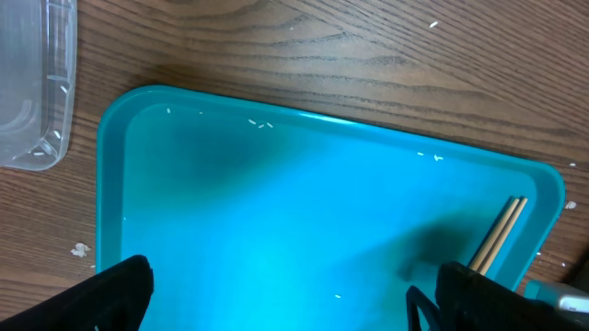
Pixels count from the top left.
From the fingertips, the distance to the teal tray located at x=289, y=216 comes to 17.7 cm.
